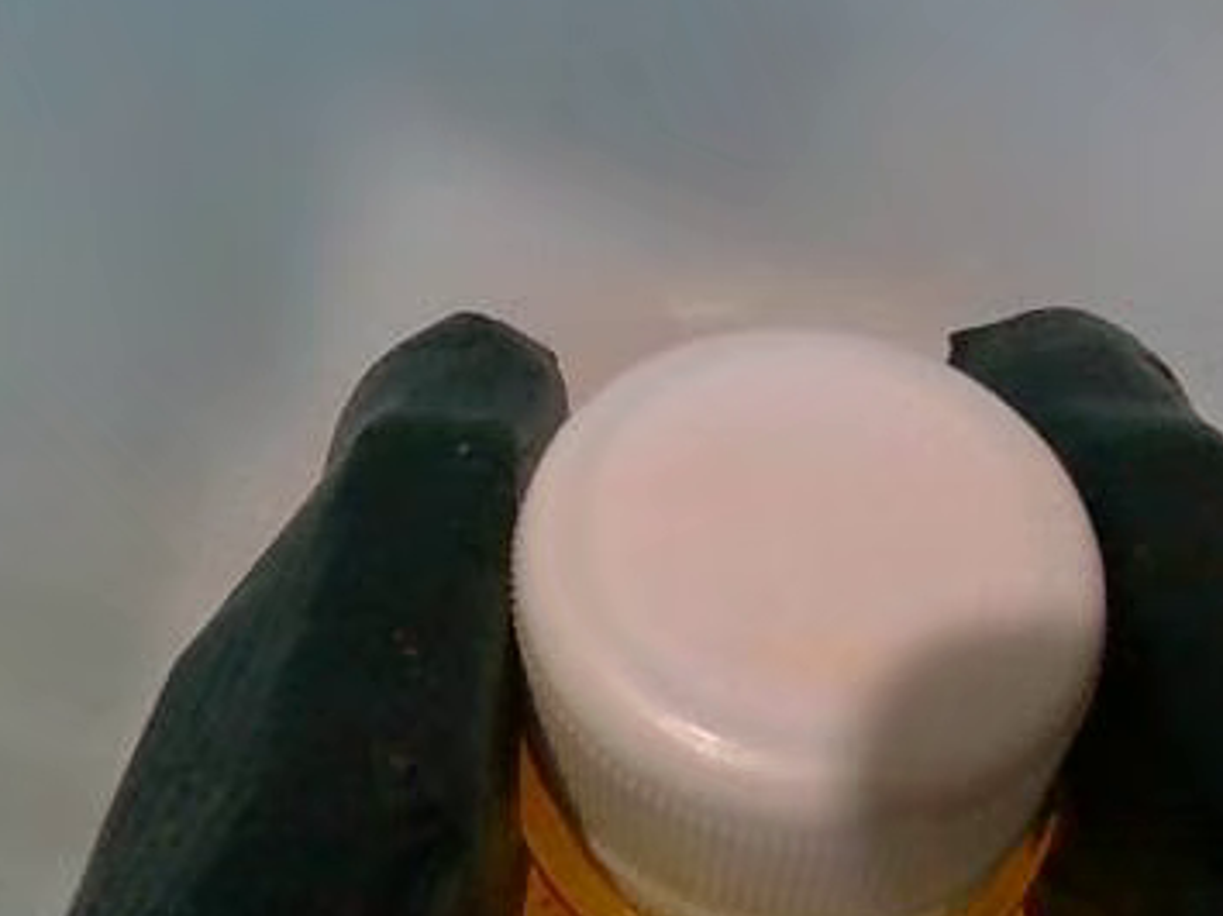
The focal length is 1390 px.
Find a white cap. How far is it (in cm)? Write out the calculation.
Pixel: (811, 587)
Opposite edges: (521, 638), (1100, 638)
Span in pixels = 1100 − 521 = 579 px
Real span ≈ 2.6 cm
Depth = focal length × real span / span in pixels = 1390 × 2.6 / 579 = 6.2 cm
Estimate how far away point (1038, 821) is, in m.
0.069
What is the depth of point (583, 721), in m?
0.061
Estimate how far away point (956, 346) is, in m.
0.086
